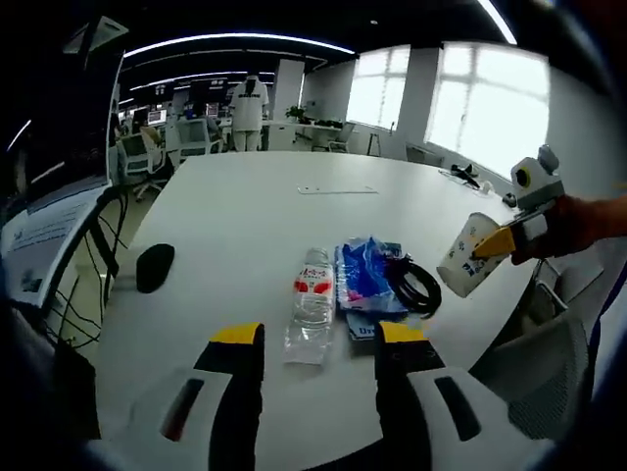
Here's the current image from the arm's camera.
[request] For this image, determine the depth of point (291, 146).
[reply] Maybe 3.21 metres.
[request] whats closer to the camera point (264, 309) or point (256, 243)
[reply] Point (264, 309) is closer.
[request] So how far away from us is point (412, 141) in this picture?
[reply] 2.81 metres, roughly.
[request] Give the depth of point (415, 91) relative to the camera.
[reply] About 2.46 metres from the camera.
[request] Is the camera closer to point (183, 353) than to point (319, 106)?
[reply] Yes.
